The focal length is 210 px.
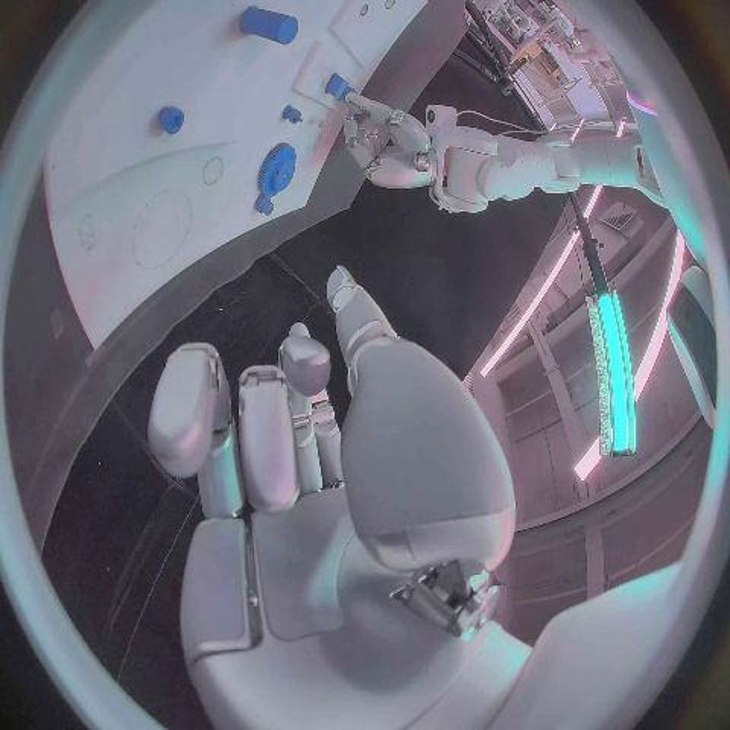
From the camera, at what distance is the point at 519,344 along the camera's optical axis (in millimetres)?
2644

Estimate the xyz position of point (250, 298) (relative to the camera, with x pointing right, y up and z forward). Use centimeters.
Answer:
(-40.0, 19.6, 68.9)

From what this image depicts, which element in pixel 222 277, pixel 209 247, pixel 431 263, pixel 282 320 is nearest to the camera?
pixel 209 247

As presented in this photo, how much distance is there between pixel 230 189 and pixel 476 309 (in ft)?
4.345

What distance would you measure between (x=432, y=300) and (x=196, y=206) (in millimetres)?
1171

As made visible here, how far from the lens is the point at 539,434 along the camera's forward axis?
1960 mm

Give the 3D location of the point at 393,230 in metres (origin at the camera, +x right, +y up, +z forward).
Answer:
(0.182, 0.554, 0.964)

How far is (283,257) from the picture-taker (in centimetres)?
79.0

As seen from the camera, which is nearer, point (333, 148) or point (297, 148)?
point (297, 148)

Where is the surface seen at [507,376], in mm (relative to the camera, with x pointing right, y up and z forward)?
(2252, -142, 2617)

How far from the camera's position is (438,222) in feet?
3.098

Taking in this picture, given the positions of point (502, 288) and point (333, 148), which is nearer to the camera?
point (333, 148)

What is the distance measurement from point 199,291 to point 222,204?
4.23 inches

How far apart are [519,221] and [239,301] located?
5.005 feet

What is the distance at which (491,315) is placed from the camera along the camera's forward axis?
115.4cm

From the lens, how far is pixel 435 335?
1.226 meters

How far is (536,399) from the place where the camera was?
205.3cm

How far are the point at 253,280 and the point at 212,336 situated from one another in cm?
23.0

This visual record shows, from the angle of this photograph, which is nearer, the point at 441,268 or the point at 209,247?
the point at 209,247

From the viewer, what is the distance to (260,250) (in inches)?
13.06

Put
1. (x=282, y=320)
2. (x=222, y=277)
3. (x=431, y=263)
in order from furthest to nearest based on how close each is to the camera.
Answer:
(x=431, y=263) → (x=282, y=320) → (x=222, y=277)

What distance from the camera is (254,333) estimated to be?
714 millimetres

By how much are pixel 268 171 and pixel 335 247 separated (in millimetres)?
866
